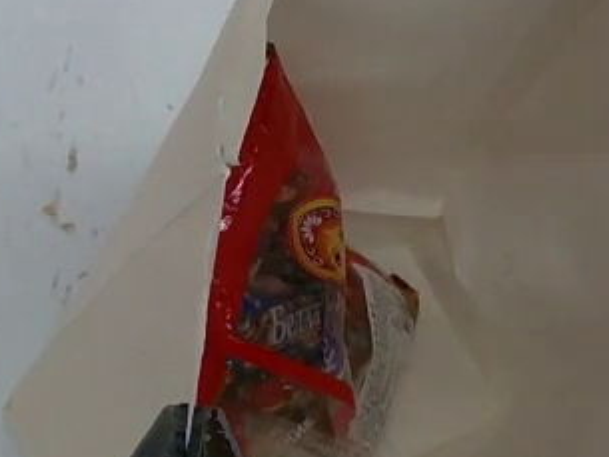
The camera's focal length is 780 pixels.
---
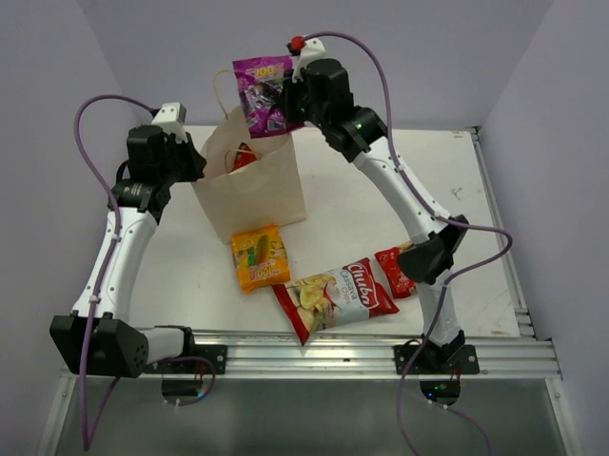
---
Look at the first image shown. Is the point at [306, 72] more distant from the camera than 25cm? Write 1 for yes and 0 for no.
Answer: 1
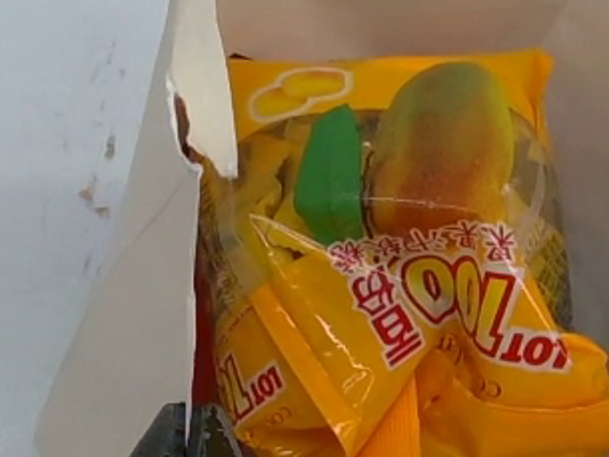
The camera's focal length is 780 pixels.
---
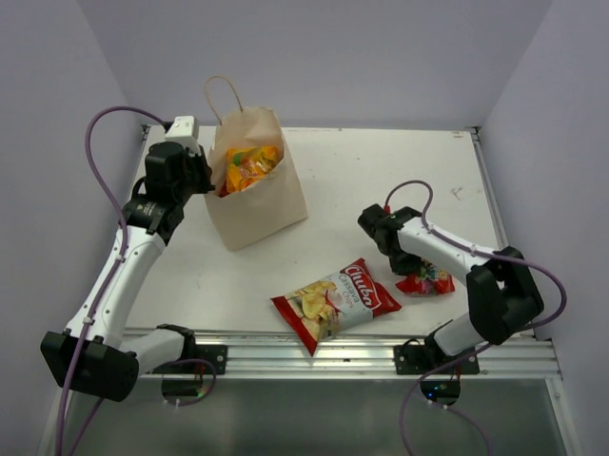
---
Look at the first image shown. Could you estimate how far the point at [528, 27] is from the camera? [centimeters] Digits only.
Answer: 30.2
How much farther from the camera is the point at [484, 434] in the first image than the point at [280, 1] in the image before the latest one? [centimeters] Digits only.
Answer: 10.7
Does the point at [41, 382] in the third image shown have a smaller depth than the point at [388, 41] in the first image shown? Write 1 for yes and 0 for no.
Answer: 0
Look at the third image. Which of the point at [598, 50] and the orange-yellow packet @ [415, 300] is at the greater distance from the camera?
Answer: point at [598, 50]
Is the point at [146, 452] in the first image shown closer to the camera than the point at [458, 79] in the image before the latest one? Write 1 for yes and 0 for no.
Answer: 1
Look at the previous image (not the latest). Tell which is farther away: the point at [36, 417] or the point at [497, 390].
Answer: point at [36, 417]
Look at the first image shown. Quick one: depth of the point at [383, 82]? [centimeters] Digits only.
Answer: 33.1
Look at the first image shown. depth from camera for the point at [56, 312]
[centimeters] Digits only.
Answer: 40.8
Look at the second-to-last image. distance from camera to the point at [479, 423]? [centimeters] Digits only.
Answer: 21.2
